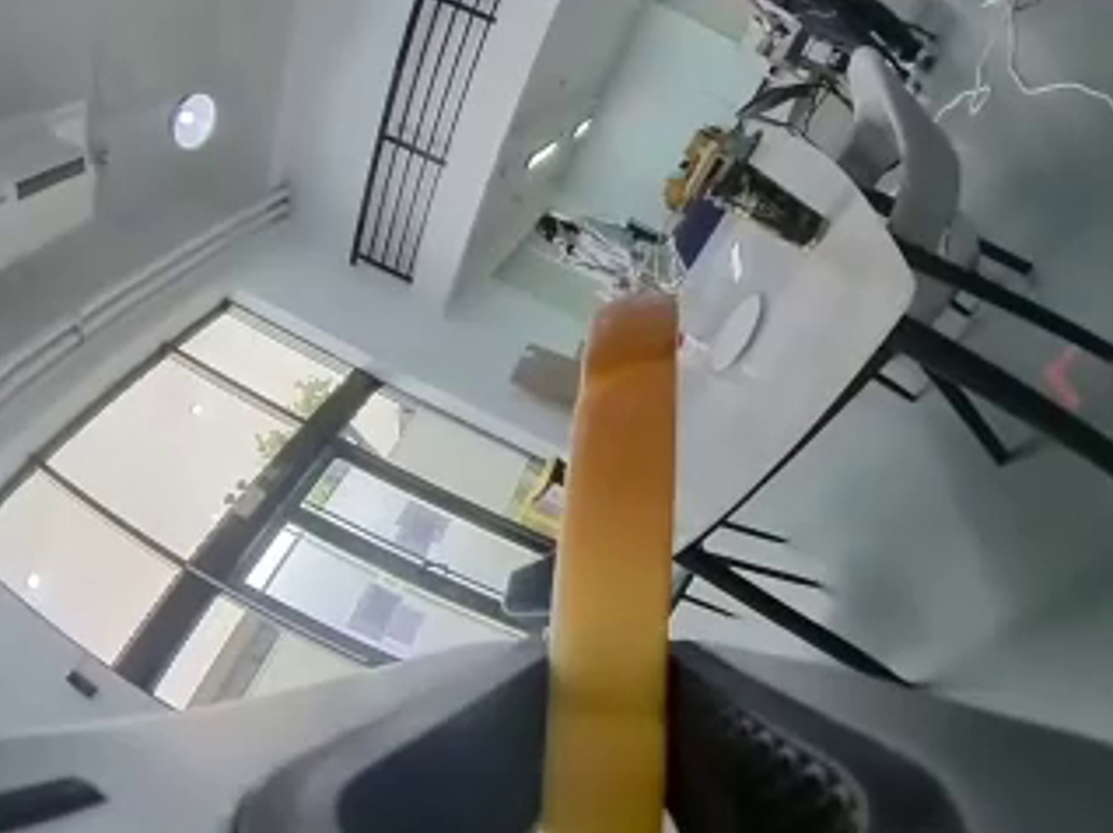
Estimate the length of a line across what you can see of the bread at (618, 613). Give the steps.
Actual size ≈ 2.4 cm
Edge pixels: (549, 610), (671, 617)
Size in pixels = √((671 - 549)² + (617 - 610)²) = 122 px
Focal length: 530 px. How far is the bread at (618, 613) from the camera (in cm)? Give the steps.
Distance from the camera = focal length × actual size / size in pixels = 530 × 2.4 / 122 = 10.4 cm
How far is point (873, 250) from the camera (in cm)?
63.1
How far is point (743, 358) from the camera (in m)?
0.880
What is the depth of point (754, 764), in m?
0.072
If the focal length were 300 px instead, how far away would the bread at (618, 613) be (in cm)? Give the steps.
Distance from the camera = focal length × actual size / size in pixels = 300 × 2.4 / 122 = 5.9 cm
